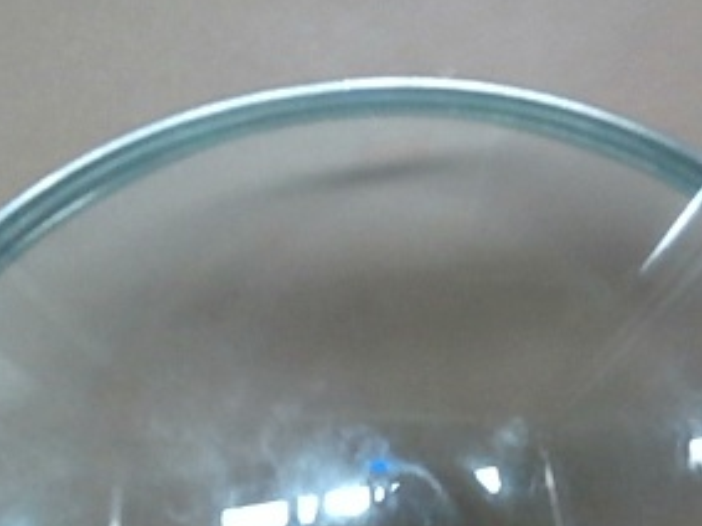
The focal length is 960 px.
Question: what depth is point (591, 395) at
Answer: 0.269 m

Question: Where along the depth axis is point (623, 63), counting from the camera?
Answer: 0.271 m

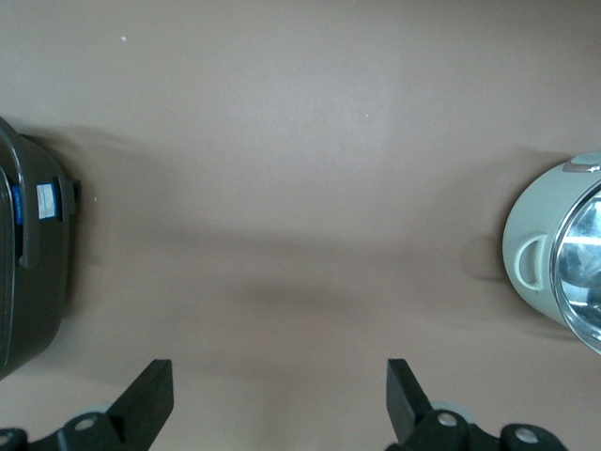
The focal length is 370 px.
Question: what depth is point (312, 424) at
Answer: 0.625 m

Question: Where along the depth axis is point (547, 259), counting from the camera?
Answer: 0.437 m

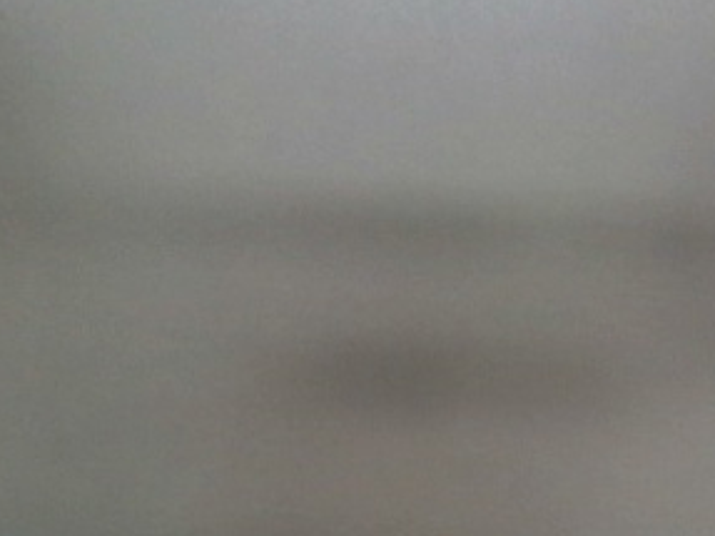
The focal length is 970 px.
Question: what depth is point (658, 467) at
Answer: 0.575 m

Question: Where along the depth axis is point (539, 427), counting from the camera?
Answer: 0.577 m

